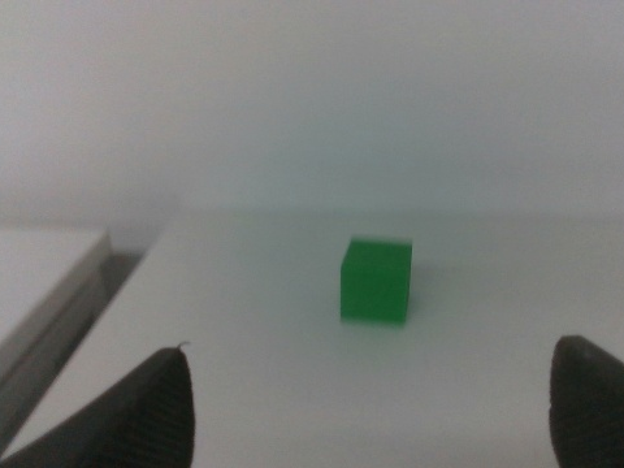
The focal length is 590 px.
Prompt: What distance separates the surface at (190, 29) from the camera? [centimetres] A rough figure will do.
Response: I'd say 58 centimetres.

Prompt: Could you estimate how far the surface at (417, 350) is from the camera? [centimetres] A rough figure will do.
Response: Around 43 centimetres.

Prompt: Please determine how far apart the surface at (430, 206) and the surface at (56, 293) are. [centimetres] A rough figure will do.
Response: ~38 centimetres

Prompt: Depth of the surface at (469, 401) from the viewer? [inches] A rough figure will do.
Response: I'd estimate 15 inches.

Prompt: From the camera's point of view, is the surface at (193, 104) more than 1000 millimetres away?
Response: no

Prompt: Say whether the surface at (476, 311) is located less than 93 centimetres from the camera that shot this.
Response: yes

